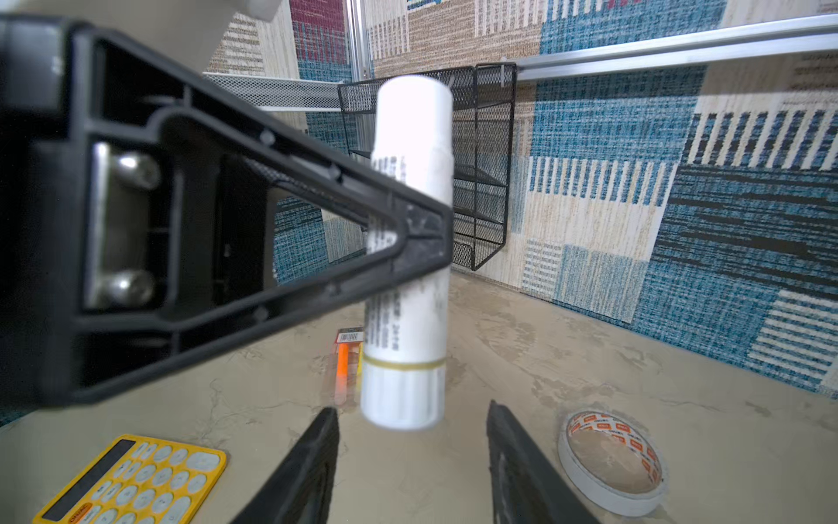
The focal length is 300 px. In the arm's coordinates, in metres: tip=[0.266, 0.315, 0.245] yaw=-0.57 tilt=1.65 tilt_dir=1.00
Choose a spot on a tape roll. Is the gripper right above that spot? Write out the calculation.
Tape roll: pixel (633, 505)
Going straight down, the gripper lands at: (411, 427)
Error right in the image ≈ 0.189 m
Error up in the image ≈ 0.093 m (as if seen from straight overhead; perspective puts the point's pixel below the landing spot)
Image right, in the arm's axes = (cos(yaw), sin(yaw)) = (cos(-0.57), sin(-0.57)) = (0.842, -0.540)
Image up, in the arm's axes = (-sin(yaw), cos(yaw)) = (0.540, 0.842)
Move = error right * image right + error up * image up = 0.189 * (0.842, -0.540) + 0.093 * (0.540, 0.842) = (0.209, -0.024) m
New position = tip + move = (0.266, 0.315) + (0.209, -0.024) = (0.475, 0.291) m
Length of the move = sqrt(0.209^2 + (-0.024)^2) = 0.210 m
Lined up (within 0.02 m)? 0.210 >= 0.02, so no
